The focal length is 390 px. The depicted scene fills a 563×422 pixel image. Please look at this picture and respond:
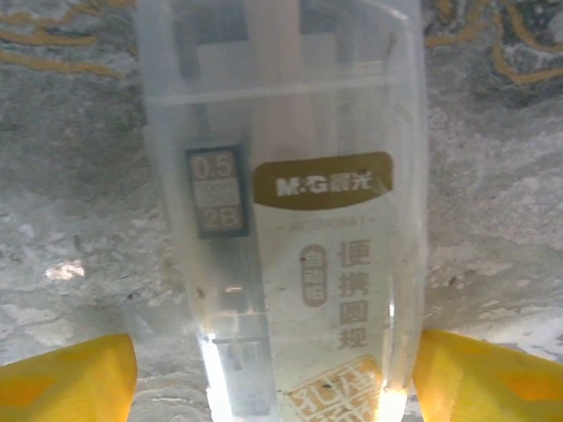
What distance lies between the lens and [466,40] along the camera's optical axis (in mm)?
68

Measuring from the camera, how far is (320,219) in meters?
0.064

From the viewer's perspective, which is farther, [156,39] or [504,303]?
[504,303]

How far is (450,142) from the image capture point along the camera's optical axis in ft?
0.252

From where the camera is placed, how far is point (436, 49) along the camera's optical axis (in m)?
0.069

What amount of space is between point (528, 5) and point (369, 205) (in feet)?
0.144

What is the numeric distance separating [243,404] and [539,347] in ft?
0.262

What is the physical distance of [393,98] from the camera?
0.064 metres

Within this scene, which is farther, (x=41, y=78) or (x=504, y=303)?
(x=504, y=303)

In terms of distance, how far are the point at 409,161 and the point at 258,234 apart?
0.031m

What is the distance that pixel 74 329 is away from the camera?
9.5 cm

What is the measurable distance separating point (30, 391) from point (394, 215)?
0.246ft

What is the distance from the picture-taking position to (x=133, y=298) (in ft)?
0.300

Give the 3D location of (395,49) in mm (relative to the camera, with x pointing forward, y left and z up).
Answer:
(62, -18, 26)

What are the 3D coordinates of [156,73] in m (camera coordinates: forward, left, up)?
(0.062, 0.020, 0.022)

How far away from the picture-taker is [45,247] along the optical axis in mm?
84

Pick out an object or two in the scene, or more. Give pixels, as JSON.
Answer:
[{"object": "clear case", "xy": [280, 215]}]
